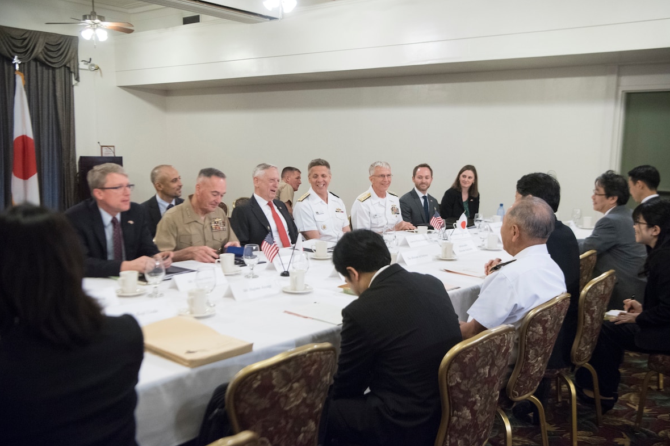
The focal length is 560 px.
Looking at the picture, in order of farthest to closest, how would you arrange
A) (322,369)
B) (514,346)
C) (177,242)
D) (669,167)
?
1. (669,167)
2. (177,242)
3. (514,346)
4. (322,369)

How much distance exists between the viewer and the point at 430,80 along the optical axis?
7.77 meters

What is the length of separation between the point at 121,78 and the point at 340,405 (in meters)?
9.41

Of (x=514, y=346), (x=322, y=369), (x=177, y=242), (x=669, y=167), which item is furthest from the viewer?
(x=669, y=167)

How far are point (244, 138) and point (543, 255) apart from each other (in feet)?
26.2

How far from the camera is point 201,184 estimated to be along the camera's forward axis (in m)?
3.88

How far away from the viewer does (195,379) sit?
6.03 ft

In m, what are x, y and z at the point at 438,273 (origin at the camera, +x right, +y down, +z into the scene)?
(0.64, 0.31, 3.46)

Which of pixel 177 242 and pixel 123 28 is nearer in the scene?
pixel 177 242

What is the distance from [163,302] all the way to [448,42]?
5258mm

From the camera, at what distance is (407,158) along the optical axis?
8143 mm

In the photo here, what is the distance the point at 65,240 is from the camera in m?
1.30

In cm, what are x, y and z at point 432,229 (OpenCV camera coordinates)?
(100, 7, 573)

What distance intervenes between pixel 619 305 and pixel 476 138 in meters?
3.66

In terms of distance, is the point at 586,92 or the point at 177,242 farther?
the point at 586,92

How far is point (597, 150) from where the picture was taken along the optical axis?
6.73 meters

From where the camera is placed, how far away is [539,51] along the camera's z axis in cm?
617

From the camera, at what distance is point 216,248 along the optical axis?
412 cm

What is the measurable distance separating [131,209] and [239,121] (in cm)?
668

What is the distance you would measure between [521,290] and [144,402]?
1.63 metres

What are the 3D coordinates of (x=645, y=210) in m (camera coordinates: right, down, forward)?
(1.81, -0.07, 3.27)

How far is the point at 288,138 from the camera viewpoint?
30.8 feet
